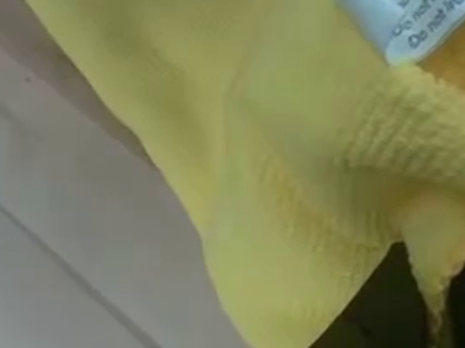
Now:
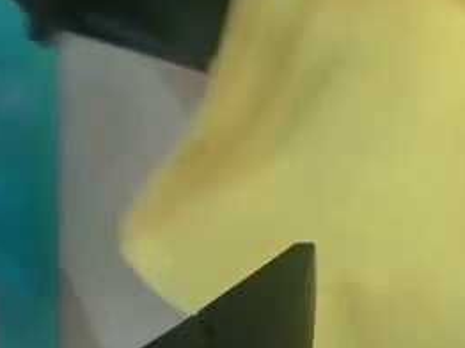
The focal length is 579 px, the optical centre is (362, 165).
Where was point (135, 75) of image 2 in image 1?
out of view
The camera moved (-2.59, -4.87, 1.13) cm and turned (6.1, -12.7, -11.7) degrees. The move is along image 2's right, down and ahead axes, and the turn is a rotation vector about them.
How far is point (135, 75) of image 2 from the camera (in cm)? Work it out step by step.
Match in image 1: out of view, so can't triangulate
Estimated depth ≈ 24.6 cm
